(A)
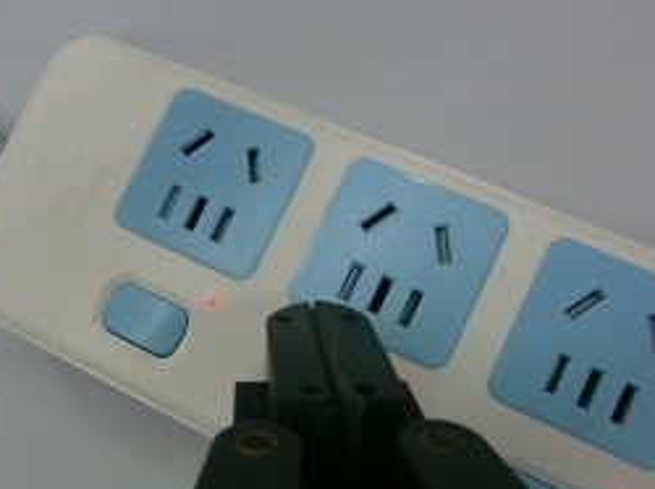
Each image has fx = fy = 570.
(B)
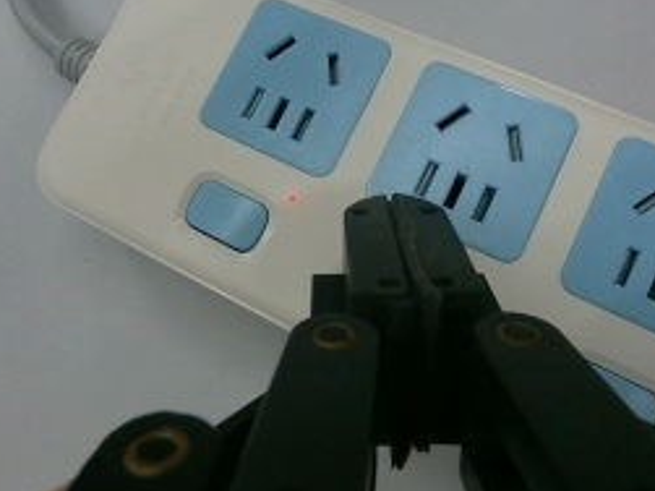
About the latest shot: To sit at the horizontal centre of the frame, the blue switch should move right.
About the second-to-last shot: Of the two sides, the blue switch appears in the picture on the left.
